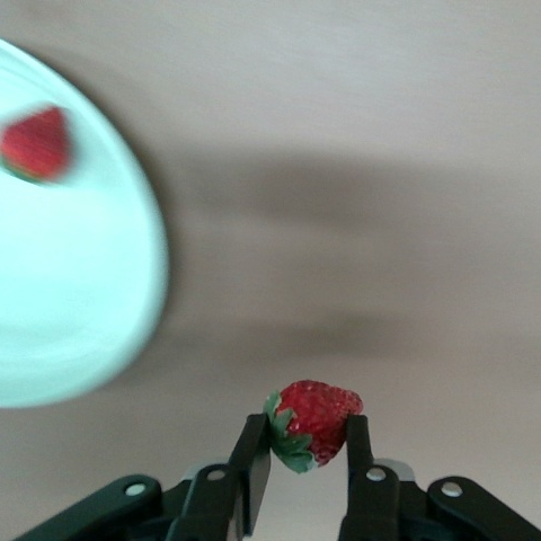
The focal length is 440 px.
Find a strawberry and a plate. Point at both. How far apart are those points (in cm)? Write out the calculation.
Strawberry: pixel (309, 411), depth ≈ 14.7 cm
Plate: pixel (68, 253), depth ≈ 24.0 cm
Gap across the image ≈ 15.1 cm
Depth gap = 24.0 − 14.7 = 9.3 cm
Distance = √(gap across the image² + depth gap²) = √(15.1² + 9.3²) = 17.7 cm
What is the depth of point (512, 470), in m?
0.31
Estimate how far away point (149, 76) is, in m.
0.21
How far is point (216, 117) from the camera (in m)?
0.22
